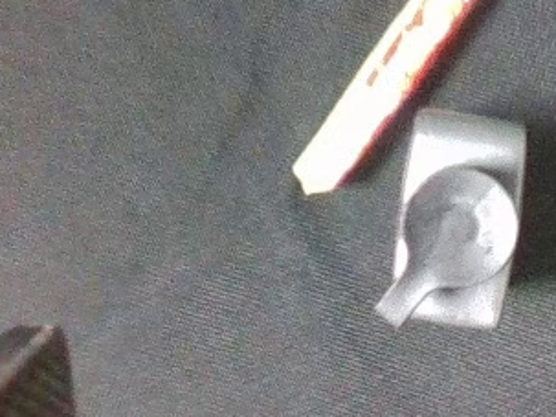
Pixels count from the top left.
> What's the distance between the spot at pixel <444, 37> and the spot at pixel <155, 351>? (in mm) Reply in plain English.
Straight-line distance, the spot at pixel <444, 37> to the spot at pixel <155, 351>: 168mm.
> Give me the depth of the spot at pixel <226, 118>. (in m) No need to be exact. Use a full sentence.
The distance between the lens and the spot at pixel <226, 118> is 0.44m.
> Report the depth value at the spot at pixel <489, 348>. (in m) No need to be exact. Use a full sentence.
The camera is separated from the spot at pixel <489, 348> by 0.43m.
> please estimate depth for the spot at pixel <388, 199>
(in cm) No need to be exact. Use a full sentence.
In this image, the depth of the spot at pixel <388, 199> is roughly 43cm.
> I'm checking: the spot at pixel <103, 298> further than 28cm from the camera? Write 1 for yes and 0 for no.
1
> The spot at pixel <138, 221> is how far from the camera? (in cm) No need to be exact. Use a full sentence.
The spot at pixel <138, 221> lies at roughly 45cm from the camera.
